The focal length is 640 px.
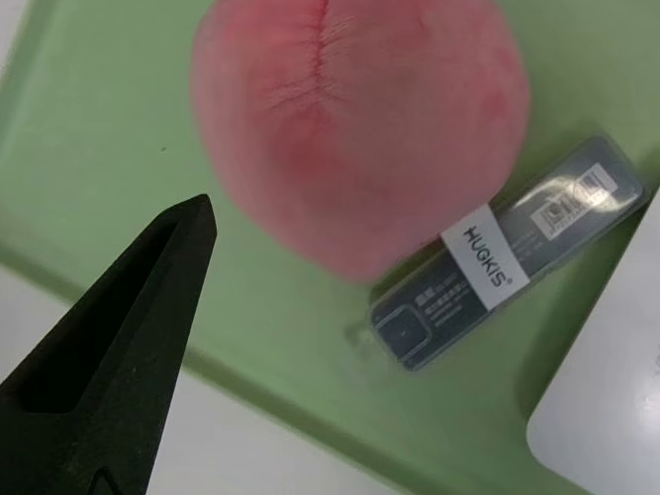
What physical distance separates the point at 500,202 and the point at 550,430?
95 millimetres

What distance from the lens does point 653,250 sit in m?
0.225

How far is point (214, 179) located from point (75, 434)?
244 millimetres

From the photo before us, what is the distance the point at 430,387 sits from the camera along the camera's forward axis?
0.916ft

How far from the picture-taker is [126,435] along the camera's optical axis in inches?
3.37

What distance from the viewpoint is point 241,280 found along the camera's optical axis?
0.306 metres

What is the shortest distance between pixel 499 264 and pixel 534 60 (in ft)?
0.304

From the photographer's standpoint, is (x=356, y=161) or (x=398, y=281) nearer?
(x=356, y=161)

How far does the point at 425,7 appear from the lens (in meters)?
0.197

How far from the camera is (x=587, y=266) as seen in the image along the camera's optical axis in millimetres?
259

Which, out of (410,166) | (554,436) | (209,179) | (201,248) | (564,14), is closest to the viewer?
(201,248)

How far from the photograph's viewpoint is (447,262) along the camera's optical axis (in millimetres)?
263

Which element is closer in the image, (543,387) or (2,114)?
(543,387)

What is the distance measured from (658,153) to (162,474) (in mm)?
270

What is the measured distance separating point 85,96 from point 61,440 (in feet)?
0.952

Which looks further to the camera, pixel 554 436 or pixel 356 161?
pixel 554 436

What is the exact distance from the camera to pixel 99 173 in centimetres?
32.9

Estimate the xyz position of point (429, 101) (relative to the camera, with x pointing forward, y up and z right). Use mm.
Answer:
(201, 46, 32)

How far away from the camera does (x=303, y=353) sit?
0.297 metres

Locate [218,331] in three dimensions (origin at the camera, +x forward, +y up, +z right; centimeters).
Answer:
(30.9, -3.9, -5.1)

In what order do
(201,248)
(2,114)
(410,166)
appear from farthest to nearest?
(2,114) → (410,166) → (201,248)

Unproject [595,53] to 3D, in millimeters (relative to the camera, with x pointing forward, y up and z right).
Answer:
(258, 81, 111)

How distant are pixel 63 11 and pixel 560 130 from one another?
9.83 inches
